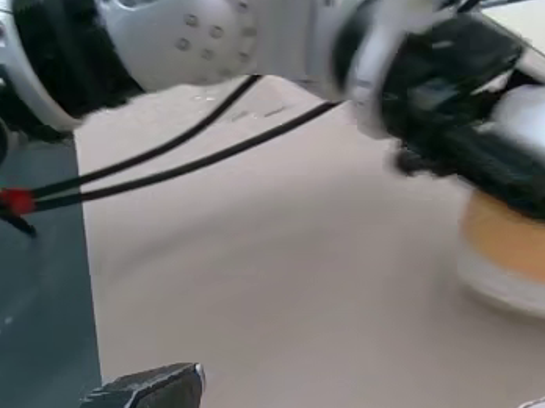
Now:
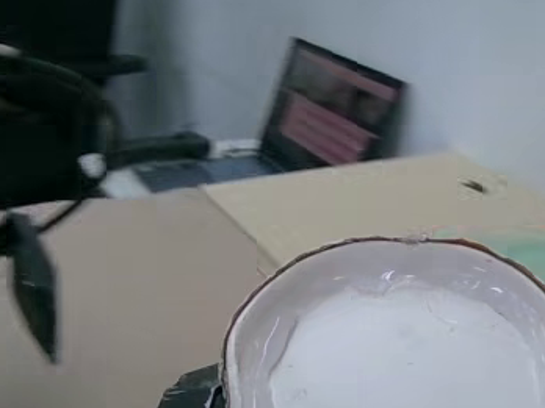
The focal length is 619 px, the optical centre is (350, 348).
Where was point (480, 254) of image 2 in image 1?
moved
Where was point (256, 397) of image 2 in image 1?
moved
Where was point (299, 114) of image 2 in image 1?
out of view
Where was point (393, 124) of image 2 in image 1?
out of view
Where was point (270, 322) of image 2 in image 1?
moved
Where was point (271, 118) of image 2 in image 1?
out of view
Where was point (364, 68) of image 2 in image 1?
out of view
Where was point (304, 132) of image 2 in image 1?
out of view
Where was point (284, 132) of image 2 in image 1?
out of view
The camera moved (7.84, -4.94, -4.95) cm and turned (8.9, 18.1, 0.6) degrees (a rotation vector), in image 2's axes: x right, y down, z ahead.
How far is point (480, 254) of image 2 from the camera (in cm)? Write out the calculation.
In image 1: it moved, so can't triangulate
Estimated depth ~ 9.5 cm
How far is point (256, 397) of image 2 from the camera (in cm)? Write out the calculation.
In image 1: it moved, so can't triangulate
Estimated depth ~ 8.0 cm
